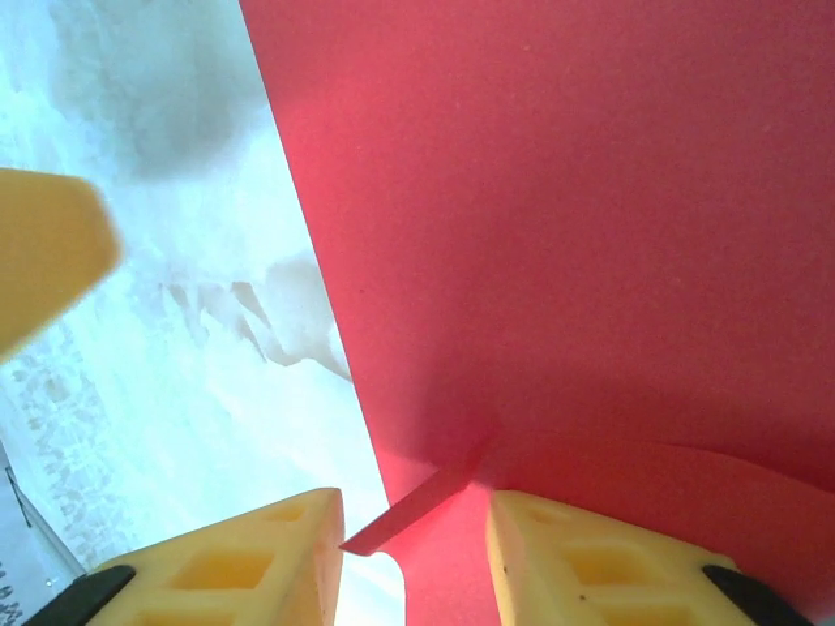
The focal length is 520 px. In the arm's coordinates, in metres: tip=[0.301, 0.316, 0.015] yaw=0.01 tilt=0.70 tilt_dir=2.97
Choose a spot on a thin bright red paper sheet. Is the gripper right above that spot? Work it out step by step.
Thin bright red paper sheet: at (569, 201)
Going straight down, the gripper lands at: (421, 512)
Error right in the picture ≈ 0.021 m
Error up in the picture ≈ 0.057 m
Picture right, in the arm's axes = (cos(yaw), sin(yaw)) = (cos(0.01), sin(0.01)) = (1.000, 0.010)
Picture up, in the arm's axes = (-sin(yaw), cos(yaw)) = (-0.010, 1.000)
Move = error right × picture right + error up × picture up = 0.021 × (1.000, 0.010) + 0.057 × (-0.010, 1.000) = (0.020, 0.057) m
Goal = tip + move = (0.301, 0.316) + (0.020, 0.057) = (0.321, 0.373) m
Distance to move = √(0.020² + 0.057²) = 0.060 m
Lined up (within 0.02 m)? 0.060 ≥ 0.02, so no
